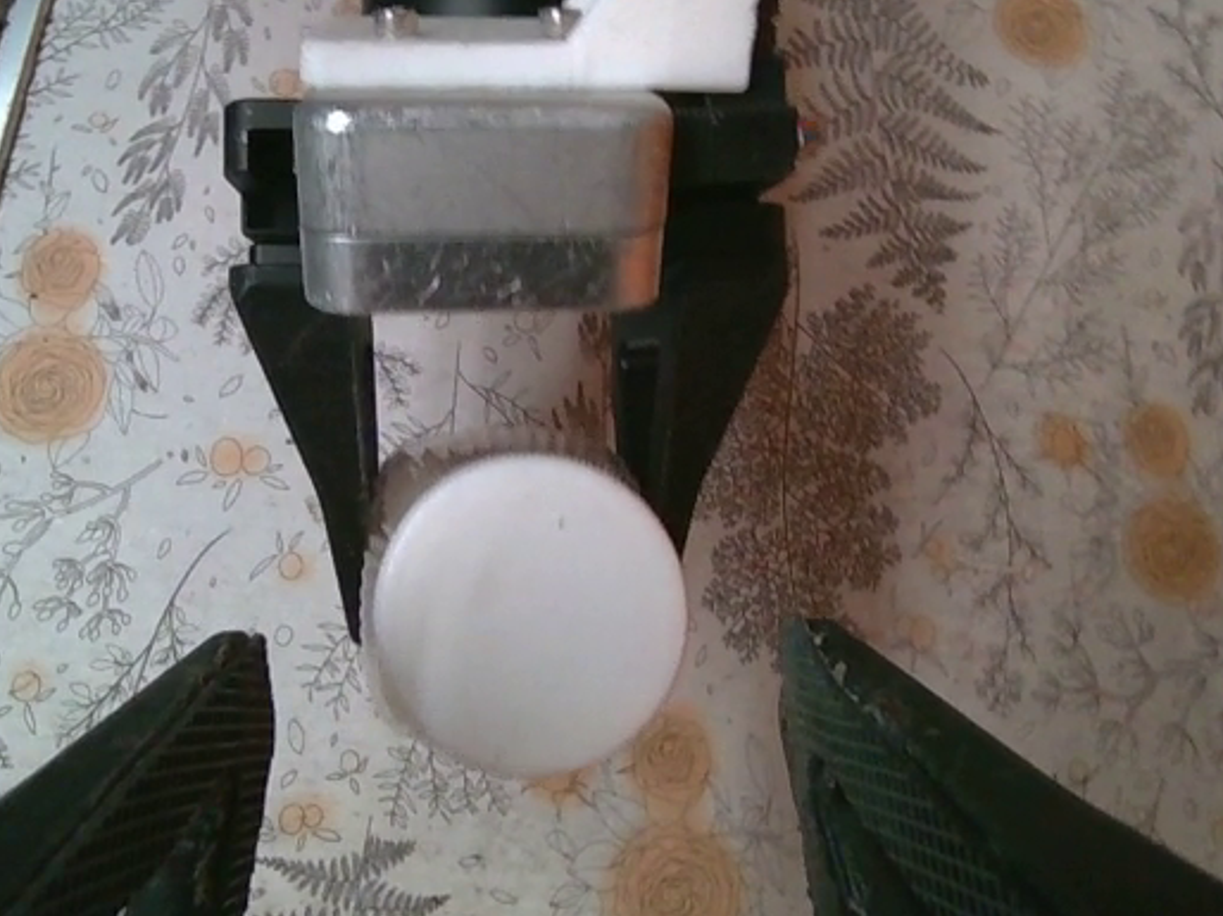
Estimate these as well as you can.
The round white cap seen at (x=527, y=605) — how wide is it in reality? 38mm
